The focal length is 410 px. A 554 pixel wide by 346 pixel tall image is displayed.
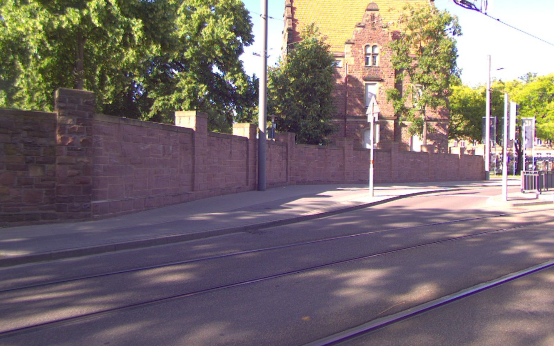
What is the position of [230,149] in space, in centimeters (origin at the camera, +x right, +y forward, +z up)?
(-175, 1543, 86)

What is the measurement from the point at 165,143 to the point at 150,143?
2.20 feet

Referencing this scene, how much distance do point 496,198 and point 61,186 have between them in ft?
47.6

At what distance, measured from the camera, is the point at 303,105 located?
26.7m

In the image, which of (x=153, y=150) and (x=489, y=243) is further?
(x=153, y=150)

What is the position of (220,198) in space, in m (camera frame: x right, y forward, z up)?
(-1.75, 12.78, -0.77)

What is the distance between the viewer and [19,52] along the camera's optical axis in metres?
14.6

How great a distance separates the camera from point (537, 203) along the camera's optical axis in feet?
51.3

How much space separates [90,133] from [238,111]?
25.2 metres

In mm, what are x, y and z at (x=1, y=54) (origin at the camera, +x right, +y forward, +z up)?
(-9911, 14398, 4096)

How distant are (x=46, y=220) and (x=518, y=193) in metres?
17.8

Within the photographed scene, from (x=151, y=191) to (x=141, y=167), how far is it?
77cm

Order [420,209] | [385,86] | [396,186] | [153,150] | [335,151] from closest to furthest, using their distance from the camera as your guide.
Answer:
[153,150] → [420,209] → [396,186] → [335,151] → [385,86]

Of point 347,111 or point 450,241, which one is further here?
point 347,111

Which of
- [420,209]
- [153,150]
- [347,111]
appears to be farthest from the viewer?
[347,111]

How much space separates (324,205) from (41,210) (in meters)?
7.56

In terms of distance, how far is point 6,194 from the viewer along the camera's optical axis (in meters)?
8.20

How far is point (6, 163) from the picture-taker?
8172 mm

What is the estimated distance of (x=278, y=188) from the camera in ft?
56.4

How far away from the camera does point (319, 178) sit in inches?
907

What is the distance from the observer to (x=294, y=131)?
26.7 m

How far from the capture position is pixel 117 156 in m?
9.79
